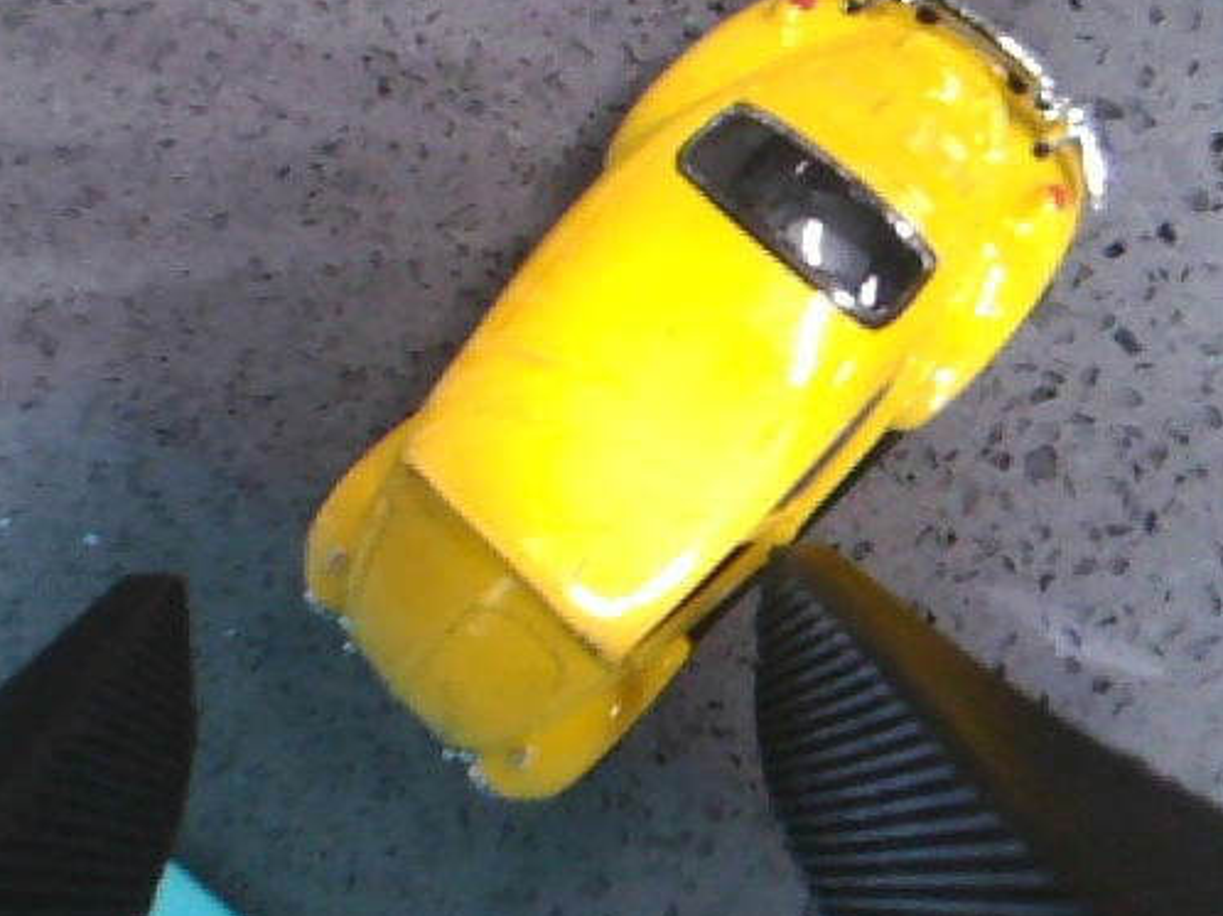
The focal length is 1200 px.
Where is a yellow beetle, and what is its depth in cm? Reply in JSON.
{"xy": [833, 207], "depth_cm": 12.8}
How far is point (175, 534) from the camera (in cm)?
21.9
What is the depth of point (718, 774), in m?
0.18
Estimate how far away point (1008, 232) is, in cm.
13.4
